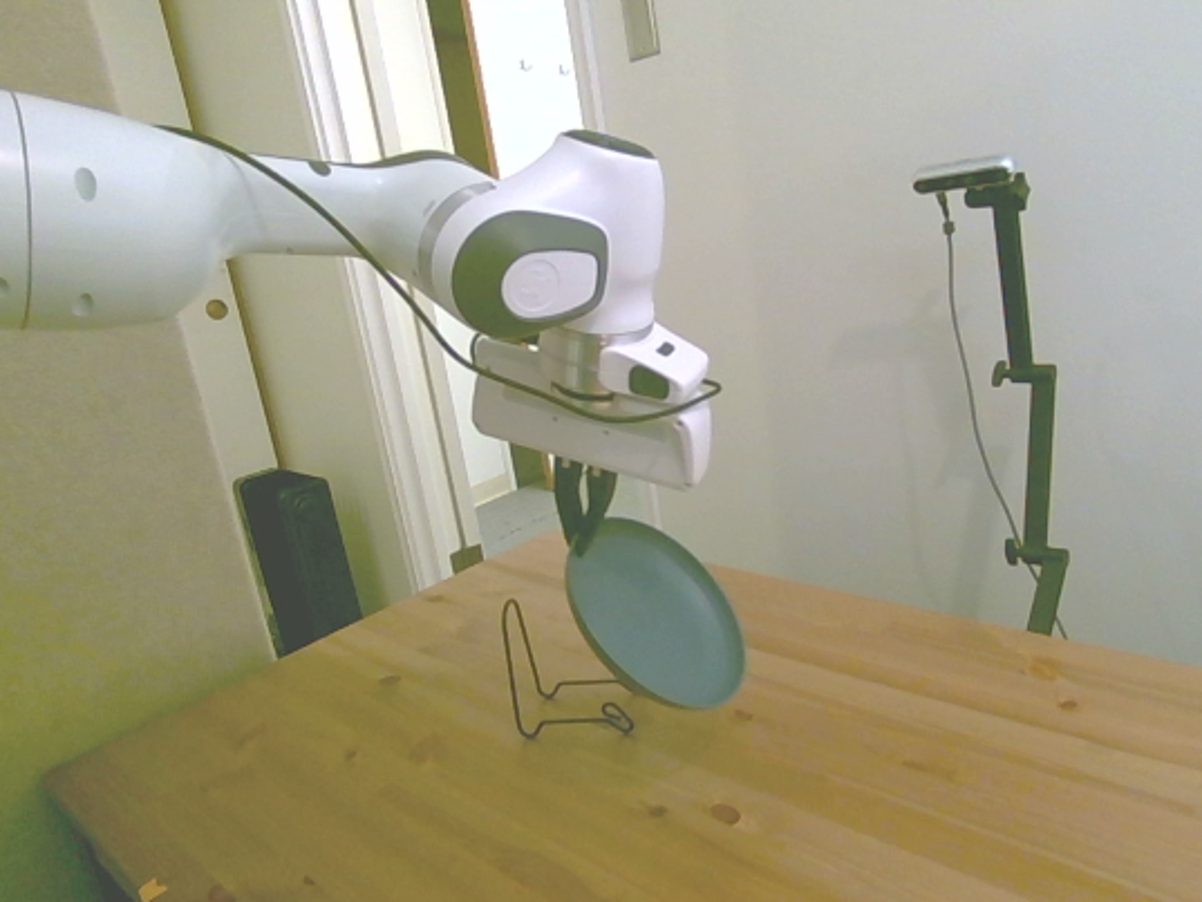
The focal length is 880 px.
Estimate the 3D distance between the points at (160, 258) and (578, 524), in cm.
40.9
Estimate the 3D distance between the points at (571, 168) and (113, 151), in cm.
26.0
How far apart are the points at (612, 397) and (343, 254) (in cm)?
21.5
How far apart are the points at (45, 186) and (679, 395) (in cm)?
38.6
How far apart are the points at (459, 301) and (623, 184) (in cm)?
13.5
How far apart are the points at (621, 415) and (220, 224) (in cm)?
31.1
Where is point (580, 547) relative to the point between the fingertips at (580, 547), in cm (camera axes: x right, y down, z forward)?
0.2, -0.2, -1.4
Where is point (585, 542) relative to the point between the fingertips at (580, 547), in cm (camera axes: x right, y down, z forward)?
0.6, -0.6, -1.8
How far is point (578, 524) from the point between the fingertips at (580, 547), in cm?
2.6
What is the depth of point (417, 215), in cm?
57.9
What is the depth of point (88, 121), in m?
0.402
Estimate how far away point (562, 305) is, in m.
0.577
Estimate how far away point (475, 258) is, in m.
0.538
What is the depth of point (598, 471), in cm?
71.9
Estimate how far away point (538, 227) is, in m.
0.549
